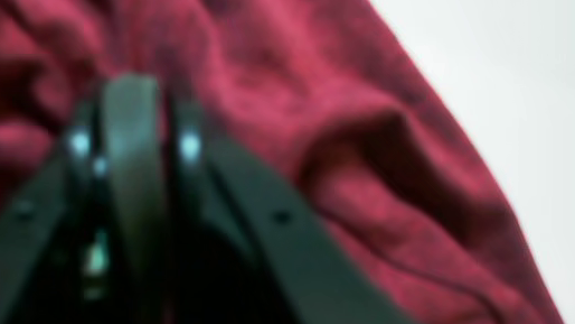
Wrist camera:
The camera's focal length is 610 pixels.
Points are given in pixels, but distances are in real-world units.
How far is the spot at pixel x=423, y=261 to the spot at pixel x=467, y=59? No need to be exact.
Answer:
2 in
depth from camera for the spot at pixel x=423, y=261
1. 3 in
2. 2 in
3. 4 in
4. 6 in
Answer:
4. 6 in
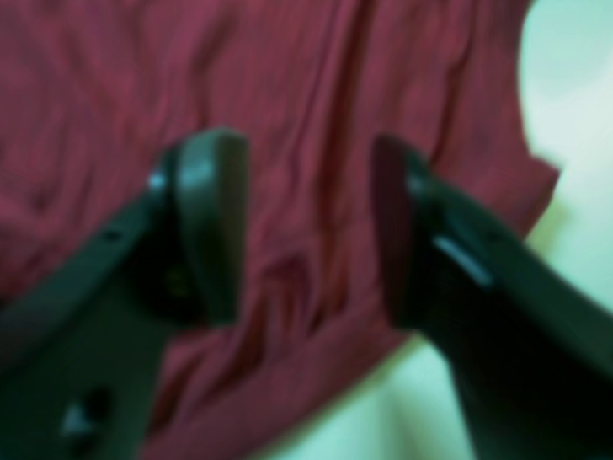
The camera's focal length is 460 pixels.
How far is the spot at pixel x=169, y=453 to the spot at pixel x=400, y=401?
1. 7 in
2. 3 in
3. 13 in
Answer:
2. 3 in
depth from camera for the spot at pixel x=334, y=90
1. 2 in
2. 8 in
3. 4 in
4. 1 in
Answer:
2. 8 in
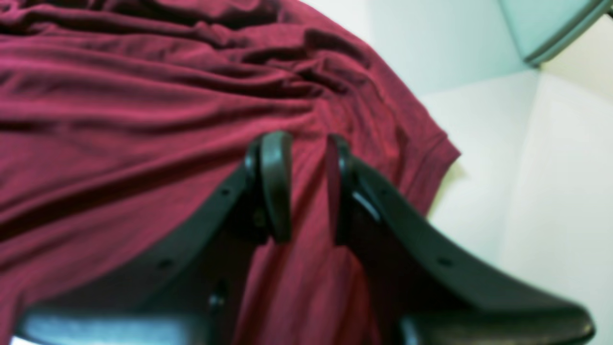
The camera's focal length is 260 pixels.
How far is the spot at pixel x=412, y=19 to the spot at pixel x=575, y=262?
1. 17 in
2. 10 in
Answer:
2. 10 in
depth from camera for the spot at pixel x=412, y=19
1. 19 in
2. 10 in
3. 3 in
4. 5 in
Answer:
2. 10 in
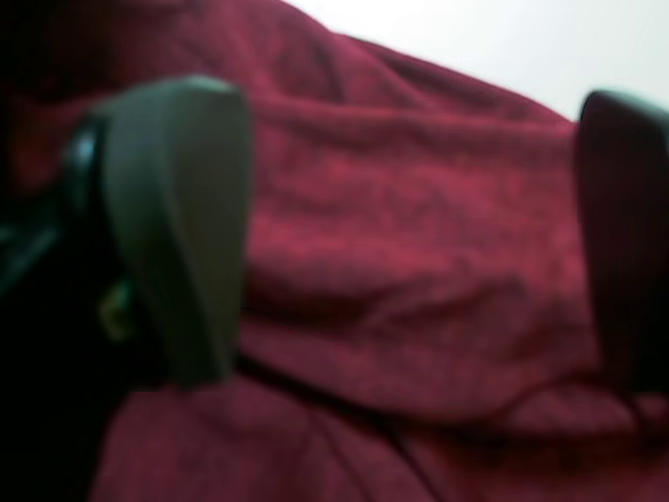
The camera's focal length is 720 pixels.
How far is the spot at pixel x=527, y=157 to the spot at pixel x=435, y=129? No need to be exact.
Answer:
1 in
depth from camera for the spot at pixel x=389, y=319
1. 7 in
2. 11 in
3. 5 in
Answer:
1. 7 in
